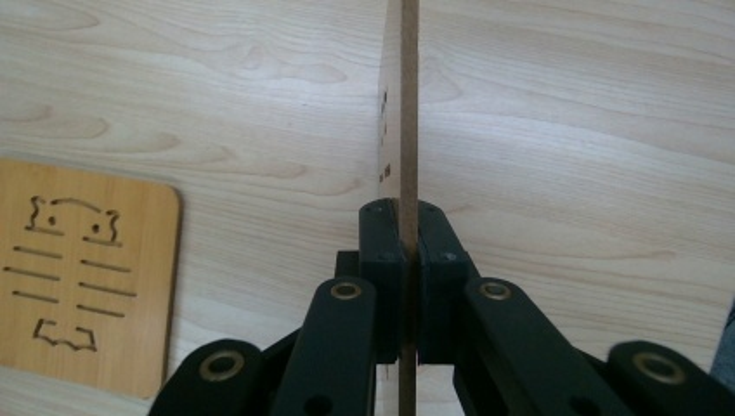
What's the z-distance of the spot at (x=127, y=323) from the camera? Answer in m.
0.239 m
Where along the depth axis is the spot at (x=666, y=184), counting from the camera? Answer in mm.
204 mm
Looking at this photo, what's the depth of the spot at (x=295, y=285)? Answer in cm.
23.2 cm
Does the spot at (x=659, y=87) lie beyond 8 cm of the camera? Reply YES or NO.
YES
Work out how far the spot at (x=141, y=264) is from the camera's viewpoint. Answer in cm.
23.5 cm
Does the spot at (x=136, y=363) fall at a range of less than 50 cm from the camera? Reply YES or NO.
YES
